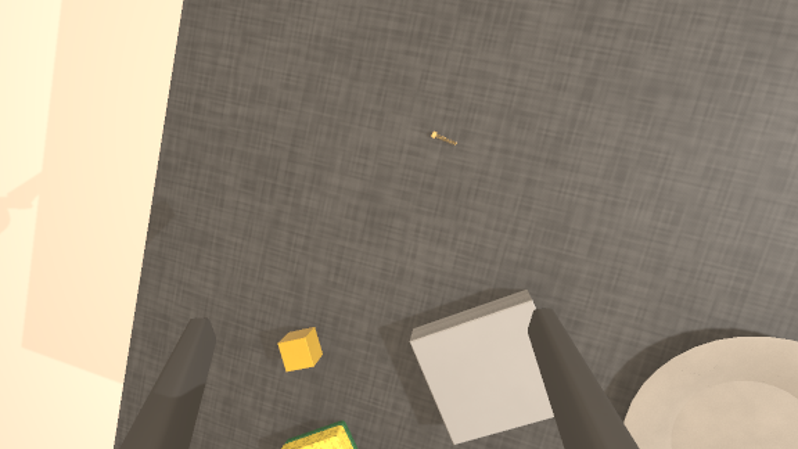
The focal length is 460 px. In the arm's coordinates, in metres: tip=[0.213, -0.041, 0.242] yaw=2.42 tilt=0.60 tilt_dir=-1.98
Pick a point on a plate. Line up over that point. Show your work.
Plate: pixel (732, 438)
Where the gripper would land if lowered straight down: (429, 218)
Gap right in the image: about 0.199 m
Gap up in the image: about -0.149 m
Image right, in the arm's axes = (cos(yaw), sin(yaw)) = (cos(2.42), sin(2.42)) = (-0.751, 0.661)
Image up, in the arm's axes = (-sin(yaw), cos(yaw)) = (-0.661, -0.751)
Move = gap right * image right + gap up * image up = 0.199 * (-0.751, 0.661) + (-0.149) * (-0.661, -0.751) = (-0.051, 0.243) m
New position = tip + move = (0.213, -0.041) + (-0.051, 0.243) = (0.162, 0.202) m
Length of the move = sqrt((-0.051)^2 + 0.243^2) = 0.248 m
Lined up already (within 0.02 m)? 0.248 >= 0.02, so no
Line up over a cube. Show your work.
Cube: pixel (299, 349)
Where the gripper would land if lowered straight down: (429, 218)
Gap right in the image: about -0.098 m
Gap up in the image: about -0.097 m
Image right, in the arm's axes = (cos(yaw), sin(yaw)) = (cos(2.42), sin(2.42)) = (-0.751, 0.661)
Image up, in the arm's axes = (-sin(yaw), cos(yaw)) = (-0.661, -0.751)
Move = gap right * image right + gap up * image up = -0.098 * (-0.751, 0.661) + (-0.097) * (-0.661, -0.751) = (0.138, 0.008) m
New position = tip + move = (0.213, -0.041) + (0.138, 0.008) = (0.351, -0.033) m
Length of the move = sqrt(0.138^2 + 0.008^2) = 0.138 m
Lined up already (within 0.02 m)? 0.138 >= 0.02, so no
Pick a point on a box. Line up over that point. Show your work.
Box: pixel (484, 369)
Where the gripper would land if lowered straight down: (429, 218)
Gap right in the image: about 0.037 m
Gap up in the image: about -0.101 m
Image right, in the arm's axes = (cos(yaw), sin(yaw)) = (cos(2.42), sin(2.42)) = (-0.751, 0.661)
Image up, in the arm's axes = (-sin(yaw), cos(yaw)) = (-0.661, -0.751)
Move = gap right * image right + gap up * image up = 0.037 * (-0.751, 0.661) + (-0.101) * (-0.661, -0.751) = (0.039, 0.100) m
New position = tip + move = (0.213, -0.041) + (0.039, 0.100) = (0.252, 0.059) m
Length of the move = sqrt(0.039^2 + 0.100^2) = 0.107 m
Lined up already (within 0.02 m)? 0.107 >= 0.02, so no
